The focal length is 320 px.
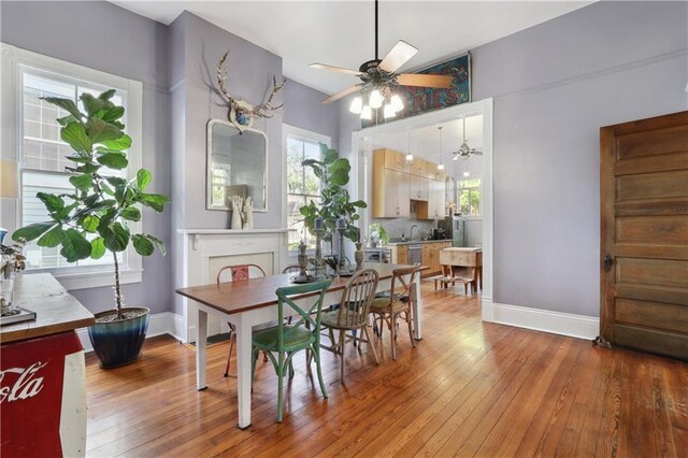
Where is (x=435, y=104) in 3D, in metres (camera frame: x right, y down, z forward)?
(1.28, -1.73, 4.48)

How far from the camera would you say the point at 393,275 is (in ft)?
9.66

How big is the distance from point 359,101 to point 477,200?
774 cm

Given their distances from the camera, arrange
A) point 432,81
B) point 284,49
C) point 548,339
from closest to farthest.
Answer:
point 432,81, point 548,339, point 284,49

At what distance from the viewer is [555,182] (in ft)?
11.9

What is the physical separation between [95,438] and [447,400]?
2219 millimetres

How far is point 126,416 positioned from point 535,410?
269 centimetres

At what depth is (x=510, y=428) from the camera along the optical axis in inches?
76.9

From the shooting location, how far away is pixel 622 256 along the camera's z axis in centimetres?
313

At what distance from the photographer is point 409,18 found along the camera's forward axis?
354 cm

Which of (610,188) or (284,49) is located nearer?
(610,188)

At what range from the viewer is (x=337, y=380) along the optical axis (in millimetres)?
2576

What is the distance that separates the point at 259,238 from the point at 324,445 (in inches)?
106

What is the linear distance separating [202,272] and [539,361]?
344 cm

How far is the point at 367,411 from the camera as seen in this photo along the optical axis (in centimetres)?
213

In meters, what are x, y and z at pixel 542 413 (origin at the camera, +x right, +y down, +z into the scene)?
(1.30, 1.21, 2.10)

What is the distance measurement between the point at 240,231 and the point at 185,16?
7.77 ft

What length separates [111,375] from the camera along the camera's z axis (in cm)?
267

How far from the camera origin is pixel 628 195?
3084mm

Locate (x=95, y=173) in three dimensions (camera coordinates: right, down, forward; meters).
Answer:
(-2.07, -0.46, 2.68)

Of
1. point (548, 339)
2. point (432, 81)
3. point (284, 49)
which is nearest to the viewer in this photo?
point (432, 81)

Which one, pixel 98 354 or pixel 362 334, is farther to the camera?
pixel 362 334

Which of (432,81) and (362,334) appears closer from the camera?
(432,81)
